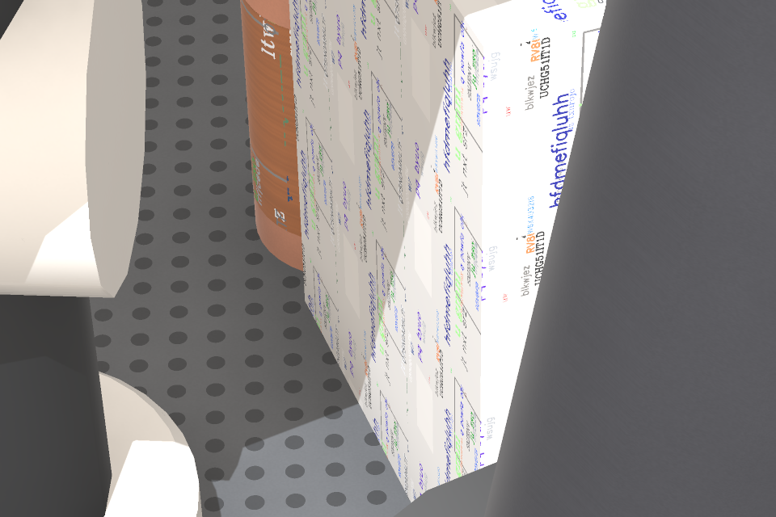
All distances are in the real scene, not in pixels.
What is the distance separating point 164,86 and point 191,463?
8.64 inches

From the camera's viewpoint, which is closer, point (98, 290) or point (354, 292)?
point (98, 290)

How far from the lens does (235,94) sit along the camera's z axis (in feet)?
3.002

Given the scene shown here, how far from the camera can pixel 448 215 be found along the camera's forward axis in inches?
25.74

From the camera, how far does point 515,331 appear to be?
0.657 m

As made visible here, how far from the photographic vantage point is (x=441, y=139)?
2.108ft

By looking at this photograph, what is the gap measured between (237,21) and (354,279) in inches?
8.29

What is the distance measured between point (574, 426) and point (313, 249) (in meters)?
0.388

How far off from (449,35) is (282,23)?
17.2 centimetres

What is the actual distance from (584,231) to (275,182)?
0.424 m

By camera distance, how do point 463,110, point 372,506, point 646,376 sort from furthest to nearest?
1. point 372,506
2. point 463,110
3. point 646,376

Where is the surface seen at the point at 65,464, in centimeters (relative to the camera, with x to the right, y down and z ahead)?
(-8.6, 5.5, 68.7)

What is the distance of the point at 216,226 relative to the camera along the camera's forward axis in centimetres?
86.2

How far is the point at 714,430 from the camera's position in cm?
40.1

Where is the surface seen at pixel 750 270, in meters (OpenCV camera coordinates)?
(0.054, 0.002, 0.384)

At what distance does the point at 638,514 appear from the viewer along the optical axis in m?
0.416

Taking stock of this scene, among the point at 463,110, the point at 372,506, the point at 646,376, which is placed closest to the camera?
the point at 646,376

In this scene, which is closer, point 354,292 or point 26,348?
point 26,348

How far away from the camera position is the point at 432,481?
0.736 meters

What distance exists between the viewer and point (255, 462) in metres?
0.781

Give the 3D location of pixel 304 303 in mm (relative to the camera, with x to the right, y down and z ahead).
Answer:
(-27, 14, 833)

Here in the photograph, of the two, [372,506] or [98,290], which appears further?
[372,506]

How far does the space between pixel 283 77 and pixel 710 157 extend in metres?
0.425
